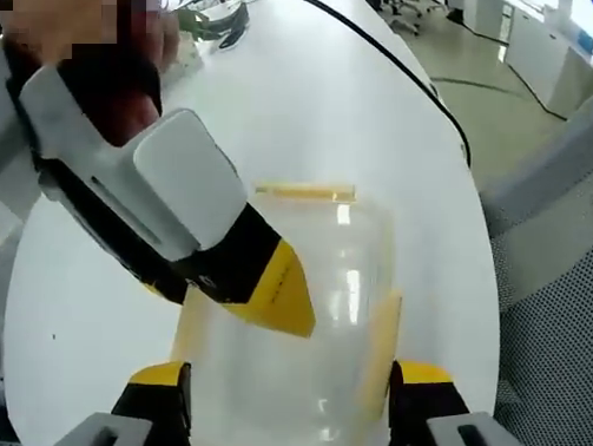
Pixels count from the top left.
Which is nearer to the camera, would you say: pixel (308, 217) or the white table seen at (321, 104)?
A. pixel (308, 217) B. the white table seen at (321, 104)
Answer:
A. pixel (308, 217)
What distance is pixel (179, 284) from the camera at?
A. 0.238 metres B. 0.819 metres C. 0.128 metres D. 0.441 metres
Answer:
C. 0.128 metres
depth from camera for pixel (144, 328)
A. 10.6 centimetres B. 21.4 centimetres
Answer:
B. 21.4 centimetres
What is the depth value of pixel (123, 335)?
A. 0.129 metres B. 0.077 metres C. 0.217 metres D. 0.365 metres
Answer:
C. 0.217 metres
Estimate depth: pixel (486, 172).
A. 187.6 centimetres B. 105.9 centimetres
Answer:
B. 105.9 centimetres
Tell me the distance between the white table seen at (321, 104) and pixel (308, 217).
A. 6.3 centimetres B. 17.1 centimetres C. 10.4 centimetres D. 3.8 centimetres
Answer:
B. 17.1 centimetres
